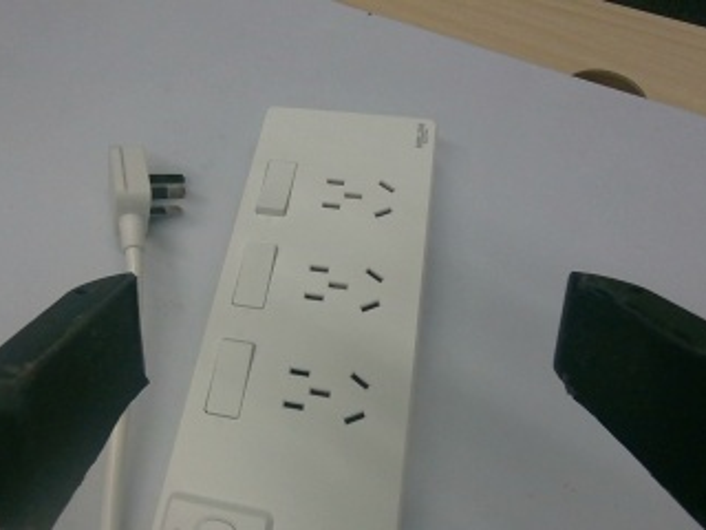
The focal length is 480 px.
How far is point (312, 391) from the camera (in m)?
0.181
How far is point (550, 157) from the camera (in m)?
0.240
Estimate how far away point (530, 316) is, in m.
0.210
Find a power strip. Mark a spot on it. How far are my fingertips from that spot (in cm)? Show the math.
Where the fingertips would meet: at (341, 292), depth: about 11.2 cm
Power strip: at (290, 456), depth: about 17.3 cm
Ahead = object depth - fingertip depth = 17.3 - 11.2 = 6.1 cm
Right of the fingertips: about -1.4 cm
Down from the fingertips: about 6.3 cm
Total distance = sqrt(ahead^2 + right^2 + down^2) = sqrt(6.1^2 + (-1.4)^2 + 6.3^2) = 8.9 cm
